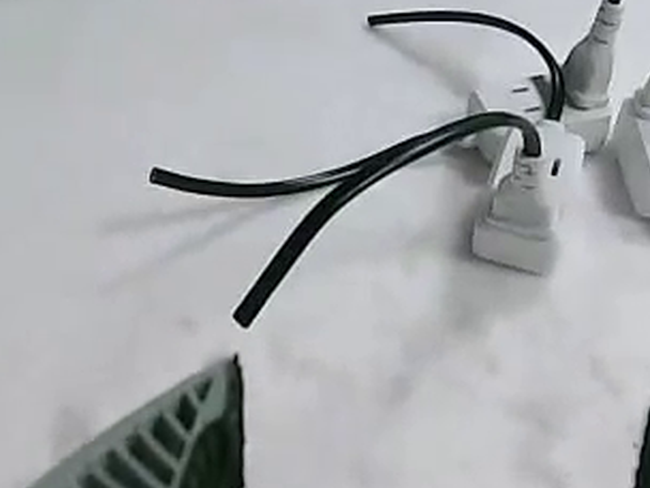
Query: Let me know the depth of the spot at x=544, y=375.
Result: Around 300 mm.
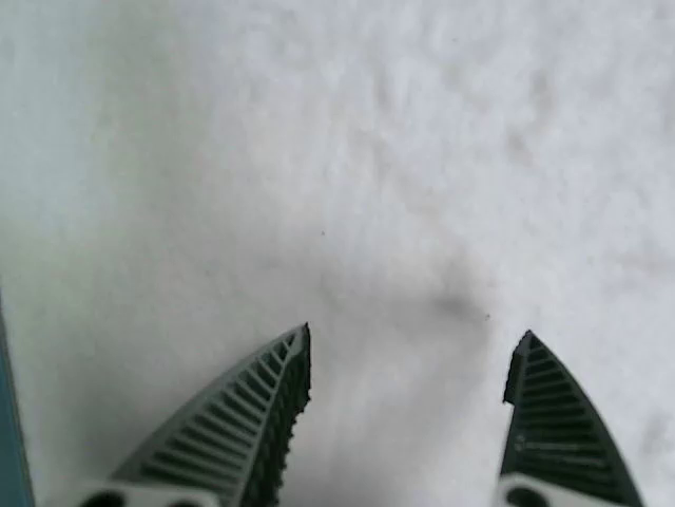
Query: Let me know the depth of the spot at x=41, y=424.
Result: Around 169 mm.
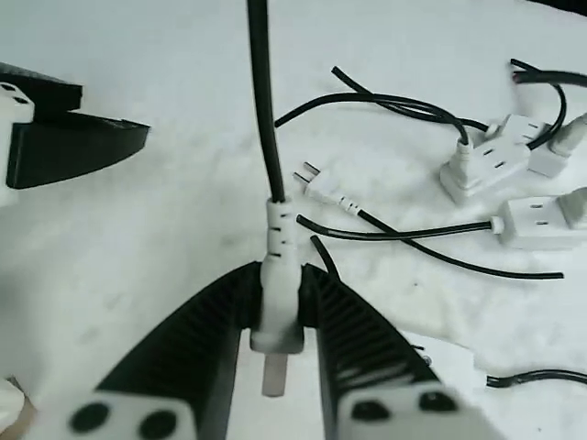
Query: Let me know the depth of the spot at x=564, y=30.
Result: Around 364 mm.
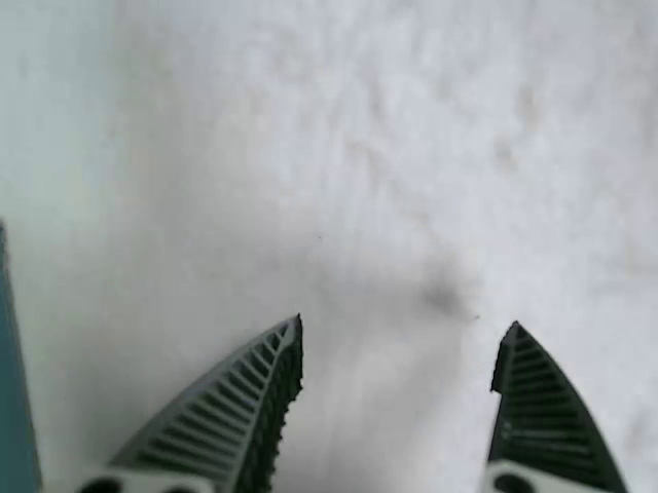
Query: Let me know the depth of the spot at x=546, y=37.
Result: Around 129 mm.
